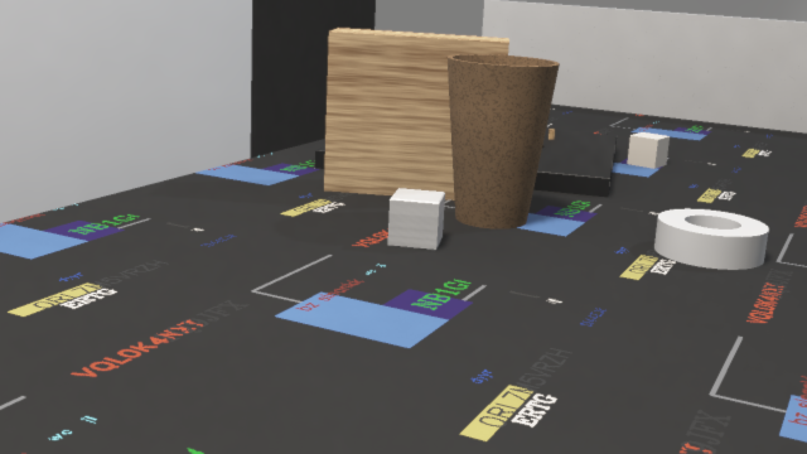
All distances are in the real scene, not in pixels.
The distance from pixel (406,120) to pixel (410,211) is 12.9 cm.
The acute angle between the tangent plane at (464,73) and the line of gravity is 6°.
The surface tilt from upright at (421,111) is 0°.
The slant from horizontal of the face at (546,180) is 90°.
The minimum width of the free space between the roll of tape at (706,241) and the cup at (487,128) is 7.8 cm.
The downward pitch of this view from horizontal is 15°.
